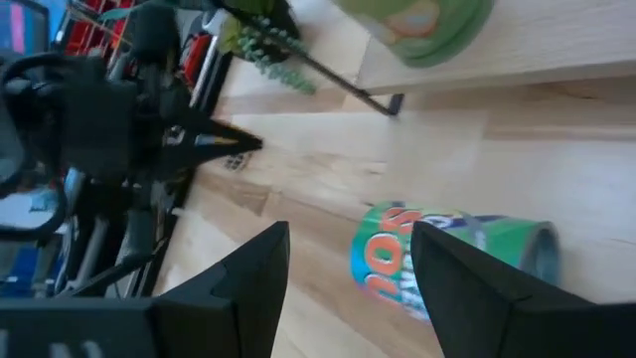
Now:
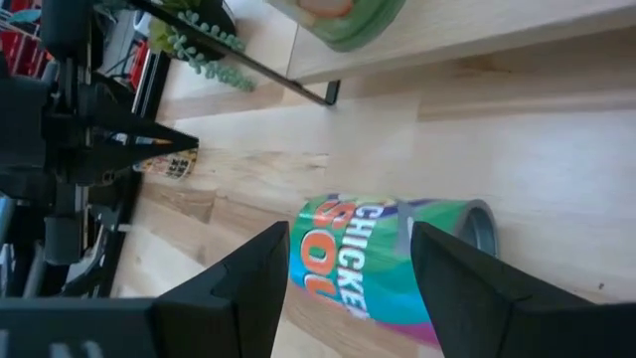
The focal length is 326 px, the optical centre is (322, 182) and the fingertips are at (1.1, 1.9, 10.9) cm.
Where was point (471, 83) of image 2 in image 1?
[543, 106]
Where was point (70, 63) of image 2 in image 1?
[154, 67]
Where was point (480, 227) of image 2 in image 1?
[544, 248]
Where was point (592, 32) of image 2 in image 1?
out of view
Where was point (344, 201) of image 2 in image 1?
[409, 209]
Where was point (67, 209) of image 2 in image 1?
[145, 201]
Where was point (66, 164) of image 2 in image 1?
[149, 162]
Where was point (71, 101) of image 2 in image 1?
[153, 103]
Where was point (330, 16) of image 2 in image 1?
[414, 36]
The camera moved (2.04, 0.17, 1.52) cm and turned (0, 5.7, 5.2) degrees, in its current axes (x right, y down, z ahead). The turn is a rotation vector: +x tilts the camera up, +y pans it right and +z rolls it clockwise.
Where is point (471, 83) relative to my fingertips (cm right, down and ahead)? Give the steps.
Same point in image 1: (543, 106)
Lens distortion: small, but the shift is too small to rely on once the turn is undone
Depth by eye ≈ 18.5 cm
Right of the camera ≈ 8.6 cm
Down from the camera ≈ -5.7 cm
From the fingertips = (right, down, depth) - fingertips = (8.6, -5.7, 18.5) - (1.1, 1.9, 10.9) = (7.5, -7.6, 7.6) cm
Would the fingertips close on that exact spot? no
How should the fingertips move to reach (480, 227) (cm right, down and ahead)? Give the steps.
Same point in image 1: (544, 248)
Lens distortion: small, but the shift is too small to rely on once the turn is undone
Depth by eye ≈ 14.8 cm
Right of the camera = (x - centre x) · depth / focal length = (480 - 322) · 14.8 / 326 = 7.2 cm
Down from the camera = (y - centre y) · depth / focal length = (227 - 182) · 14.8 / 326 = 2.0 cm
From the fingertips = (right, down, depth) - fingertips = (7.2, 2.0, 14.8) - (1.1, 1.9, 10.9) = (6.1, 0.1, 3.9) cm
Would the fingertips close on that exact spot? no
